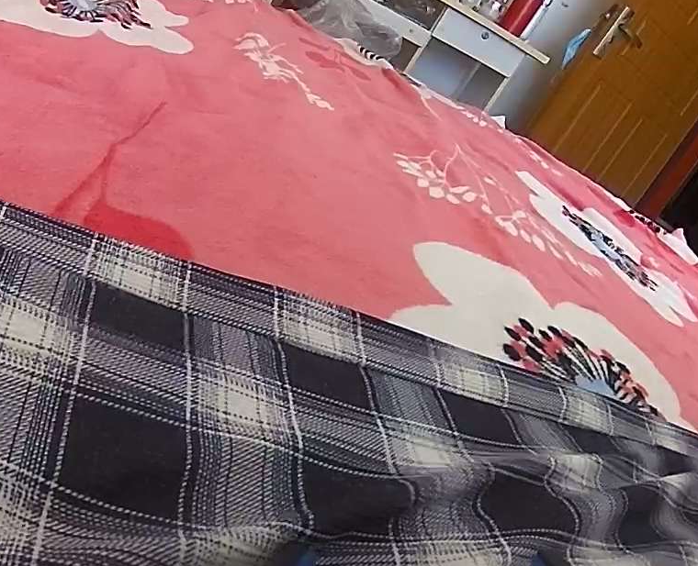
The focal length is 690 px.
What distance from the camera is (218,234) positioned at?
270 millimetres

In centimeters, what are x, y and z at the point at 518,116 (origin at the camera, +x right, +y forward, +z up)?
(53.1, 213.4, 55.4)

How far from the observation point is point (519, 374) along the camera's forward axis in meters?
0.281

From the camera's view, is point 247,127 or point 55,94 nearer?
point 55,94

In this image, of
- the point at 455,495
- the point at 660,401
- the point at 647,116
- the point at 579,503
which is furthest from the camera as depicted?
the point at 647,116

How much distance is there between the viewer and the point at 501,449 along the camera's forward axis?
22.4 centimetres

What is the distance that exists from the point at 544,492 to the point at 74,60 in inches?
13.83

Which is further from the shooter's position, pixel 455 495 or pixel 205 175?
pixel 205 175

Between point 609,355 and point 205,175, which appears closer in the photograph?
point 205,175

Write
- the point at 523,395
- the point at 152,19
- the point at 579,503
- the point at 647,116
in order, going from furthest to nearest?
the point at 647,116 → the point at 152,19 → the point at 523,395 → the point at 579,503

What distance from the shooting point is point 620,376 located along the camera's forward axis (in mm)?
361

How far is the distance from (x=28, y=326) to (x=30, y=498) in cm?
5.4

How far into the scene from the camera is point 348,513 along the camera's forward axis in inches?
6.58

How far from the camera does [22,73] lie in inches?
12.77

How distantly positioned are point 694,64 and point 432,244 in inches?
90.89

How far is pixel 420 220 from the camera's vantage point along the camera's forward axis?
0.402m

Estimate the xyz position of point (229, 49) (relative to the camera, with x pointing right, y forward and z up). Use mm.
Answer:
(-106, 569, 206)

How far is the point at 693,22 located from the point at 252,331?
242.2 cm

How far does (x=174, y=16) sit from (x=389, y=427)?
532mm

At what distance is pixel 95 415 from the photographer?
15.4 cm

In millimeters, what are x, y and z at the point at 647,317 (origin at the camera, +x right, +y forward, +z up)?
(240, 518, -23)

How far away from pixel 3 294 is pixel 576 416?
22.6 centimetres

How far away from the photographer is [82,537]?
0.124 m
